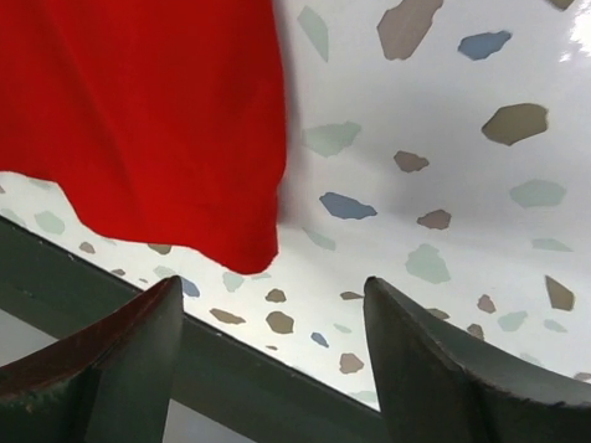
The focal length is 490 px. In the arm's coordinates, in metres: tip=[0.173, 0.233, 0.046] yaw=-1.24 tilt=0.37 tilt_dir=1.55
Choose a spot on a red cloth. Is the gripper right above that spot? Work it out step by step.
Red cloth: at (99, 60)
Spot straight below the gripper: (311, 206)
Gap right in the picture ≈ -0.070 m
Gap up in the picture ≈ 0.048 m
Picture right, in the arm's axes = (cos(yaw), sin(yaw)) = (cos(-1.24), sin(-1.24)) = (0.325, -0.946)
Picture up, in the arm's axes = (-sin(yaw), cos(yaw)) = (0.946, 0.325)
Move = gap right × picture right + gap up × picture up = -0.070 × (0.325, -0.946) + 0.048 × (0.946, 0.325) = (0.023, 0.082) m
Goal = tip + move = (0.173, 0.233) + (0.023, 0.082) = (0.196, 0.315) m
Distance to move = √(0.023² + 0.082²) = 0.085 m
Lined up (within 0.02 m)? 0.085 ≥ 0.02, so no
